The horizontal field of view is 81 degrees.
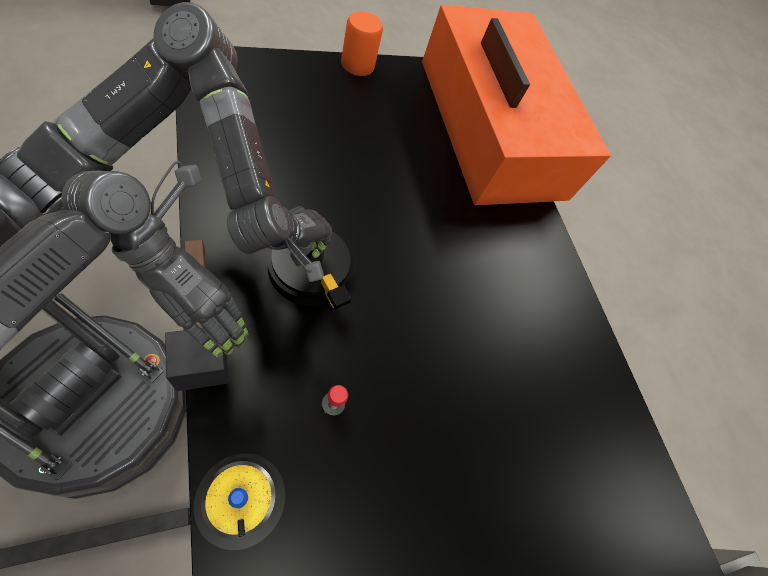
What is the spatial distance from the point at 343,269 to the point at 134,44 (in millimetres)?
2185

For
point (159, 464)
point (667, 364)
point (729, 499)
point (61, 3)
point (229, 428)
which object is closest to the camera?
point (229, 428)

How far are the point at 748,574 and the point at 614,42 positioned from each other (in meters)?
3.577

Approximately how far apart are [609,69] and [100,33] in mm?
3198

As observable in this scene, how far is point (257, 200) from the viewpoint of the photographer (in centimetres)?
65.7

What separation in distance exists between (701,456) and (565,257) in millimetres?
1455

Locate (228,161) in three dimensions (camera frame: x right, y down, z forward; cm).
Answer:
(-22.5, -18.3, 64.7)

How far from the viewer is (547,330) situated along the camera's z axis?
3.427 feet

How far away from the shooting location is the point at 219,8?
257.4 centimetres

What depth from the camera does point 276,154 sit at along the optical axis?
1.103m

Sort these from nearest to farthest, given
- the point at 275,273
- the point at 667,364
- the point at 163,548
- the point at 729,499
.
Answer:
the point at 275,273 < the point at 163,548 < the point at 729,499 < the point at 667,364

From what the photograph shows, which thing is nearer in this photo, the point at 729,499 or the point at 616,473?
the point at 616,473

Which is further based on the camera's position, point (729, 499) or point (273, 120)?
point (729, 499)

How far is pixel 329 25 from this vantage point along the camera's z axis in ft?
8.937

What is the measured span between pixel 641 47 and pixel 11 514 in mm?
4505

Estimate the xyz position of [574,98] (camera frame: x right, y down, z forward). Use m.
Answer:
(0.500, -0.497, 1.176)

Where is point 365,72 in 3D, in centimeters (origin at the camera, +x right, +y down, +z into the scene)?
(-5.4, -62.4, 129.7)

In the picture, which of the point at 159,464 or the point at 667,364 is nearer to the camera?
the point at 159,464

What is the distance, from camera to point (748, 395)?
2.155m

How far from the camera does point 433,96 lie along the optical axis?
1.332m

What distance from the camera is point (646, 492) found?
3.012ft

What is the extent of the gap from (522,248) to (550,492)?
1.860ft

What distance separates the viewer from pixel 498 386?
37.50 inches
